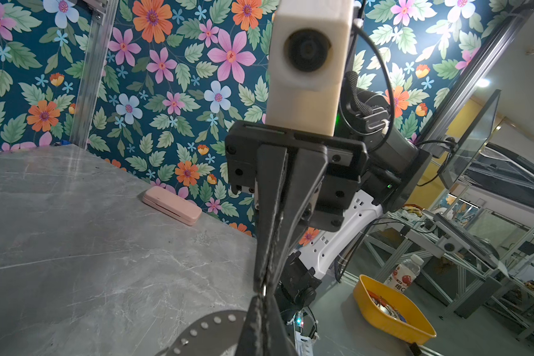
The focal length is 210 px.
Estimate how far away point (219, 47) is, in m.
0.62
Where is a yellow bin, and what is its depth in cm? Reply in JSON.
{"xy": [416, 331], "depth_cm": 61.3}
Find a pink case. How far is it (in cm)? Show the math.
Position in the image: (159, 198)
Edges: (146, 191), (198, 218)
Size in the image = √((198 − 146)² + (218 − 191)²) = 59 px
True size ≈ 16.5 cm
Depth = focal length × true size / size in the image = 210 × 16.5 / 59 = 58.7 cm
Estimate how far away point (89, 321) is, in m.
0.32
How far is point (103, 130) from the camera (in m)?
0.71
